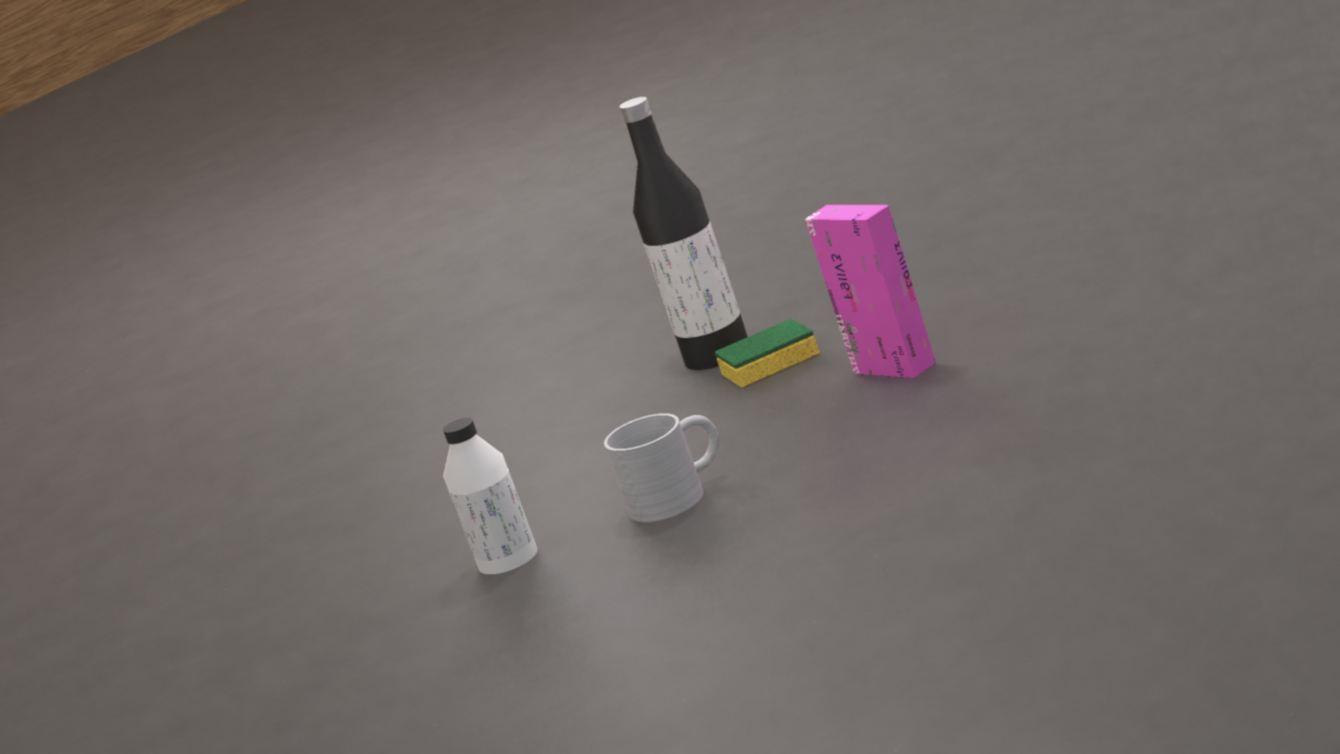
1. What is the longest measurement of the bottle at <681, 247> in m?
0.29
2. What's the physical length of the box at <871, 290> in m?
0.18
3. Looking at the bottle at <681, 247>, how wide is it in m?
0.08
